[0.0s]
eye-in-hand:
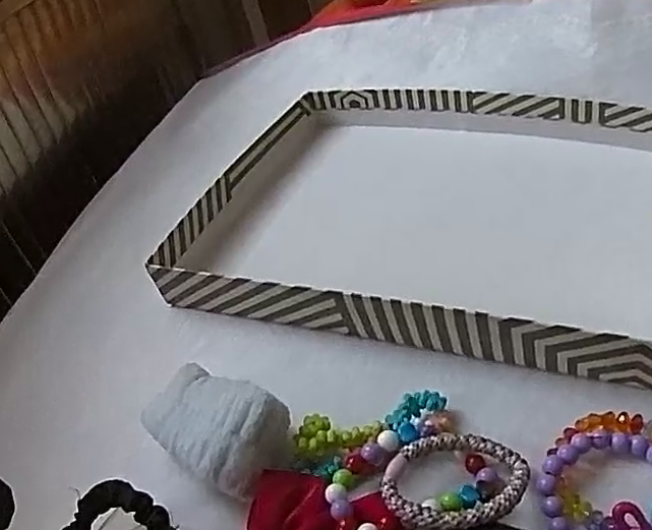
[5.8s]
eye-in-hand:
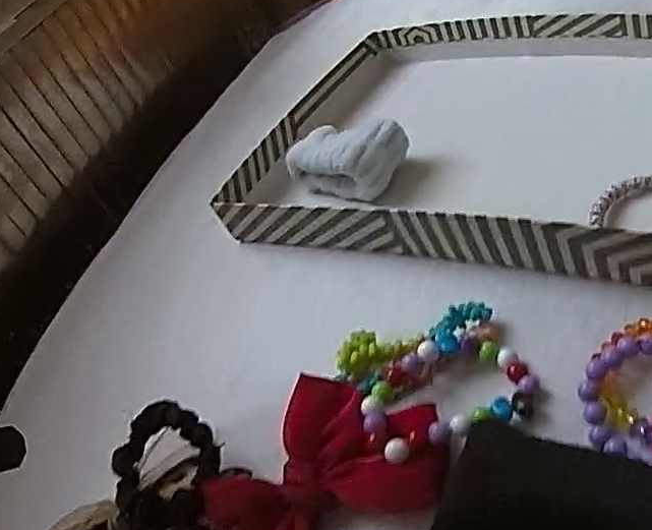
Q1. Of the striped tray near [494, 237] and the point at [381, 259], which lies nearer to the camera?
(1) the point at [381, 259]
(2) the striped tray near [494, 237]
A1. (2) the striped tray near [494, 237]

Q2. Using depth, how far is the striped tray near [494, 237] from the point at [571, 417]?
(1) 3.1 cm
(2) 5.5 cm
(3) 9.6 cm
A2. (3) 9.6 cm

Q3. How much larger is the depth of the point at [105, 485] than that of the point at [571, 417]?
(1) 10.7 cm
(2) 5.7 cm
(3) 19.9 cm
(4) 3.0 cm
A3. (1) 10.7 cm

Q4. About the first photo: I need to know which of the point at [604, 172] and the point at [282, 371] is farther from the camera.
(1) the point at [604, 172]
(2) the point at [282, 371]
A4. (1) the point at [604, 172]

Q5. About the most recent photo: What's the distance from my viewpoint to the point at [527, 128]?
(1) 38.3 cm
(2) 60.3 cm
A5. (1) 38.3 cm

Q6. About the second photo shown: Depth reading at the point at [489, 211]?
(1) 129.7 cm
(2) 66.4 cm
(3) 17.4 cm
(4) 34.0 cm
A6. (4) 34.0 cm

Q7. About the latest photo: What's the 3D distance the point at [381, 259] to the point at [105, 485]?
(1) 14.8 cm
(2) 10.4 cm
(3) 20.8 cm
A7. (3) 20.8 cm

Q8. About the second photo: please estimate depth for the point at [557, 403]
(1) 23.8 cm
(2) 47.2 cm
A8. (1) 23.8 cm

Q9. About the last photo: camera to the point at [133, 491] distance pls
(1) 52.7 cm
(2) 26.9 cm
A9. (2) 26.9 cm

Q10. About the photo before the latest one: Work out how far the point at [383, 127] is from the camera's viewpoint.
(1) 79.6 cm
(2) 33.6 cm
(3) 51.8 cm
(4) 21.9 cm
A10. (3) 51.8 cm

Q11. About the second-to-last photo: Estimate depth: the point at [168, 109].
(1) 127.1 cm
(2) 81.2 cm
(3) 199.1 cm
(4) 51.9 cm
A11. (2) 81.2 cm

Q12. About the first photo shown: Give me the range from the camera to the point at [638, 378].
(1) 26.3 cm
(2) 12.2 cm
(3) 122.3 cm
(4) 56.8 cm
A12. (1) 26.3 cm

